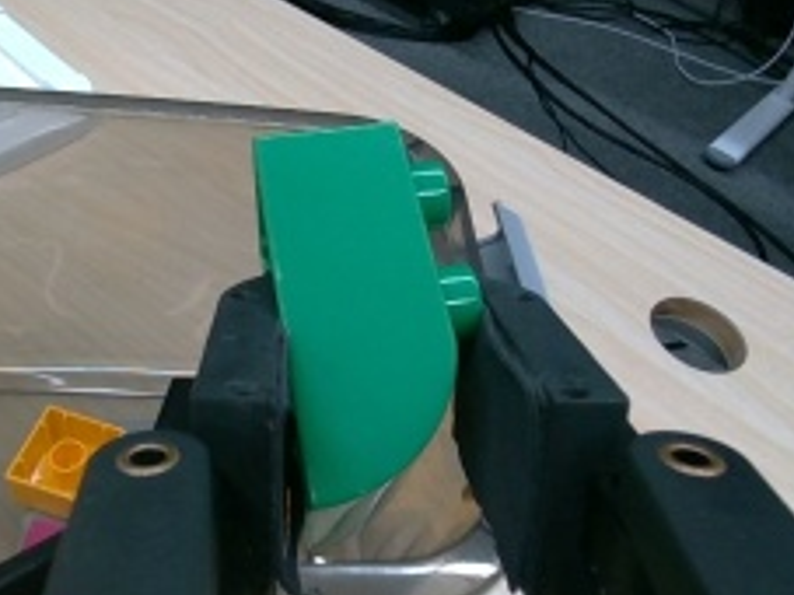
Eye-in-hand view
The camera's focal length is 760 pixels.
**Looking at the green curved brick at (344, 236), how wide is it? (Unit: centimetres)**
Probably around 2 centimetres.

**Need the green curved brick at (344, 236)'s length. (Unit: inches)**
Approximately 2 inches.

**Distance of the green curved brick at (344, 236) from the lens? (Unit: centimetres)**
It's 9 centimetres away.

